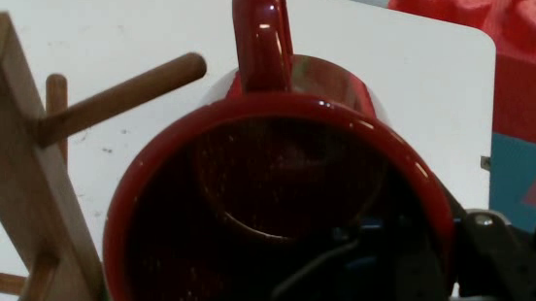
The actual length of the wooden peg at column 121, row 97 is close to 65 millimetres.
The wooden peg at column 121, row 97 sits 201 millimetres from the camera.
